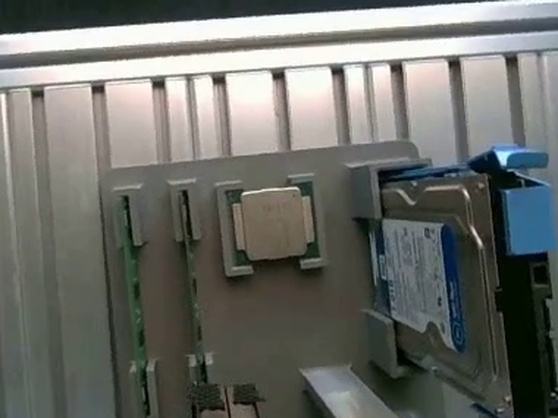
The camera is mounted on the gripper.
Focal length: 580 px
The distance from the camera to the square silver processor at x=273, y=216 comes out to thirty-six centimetres.
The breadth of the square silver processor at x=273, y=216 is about five centimetres.
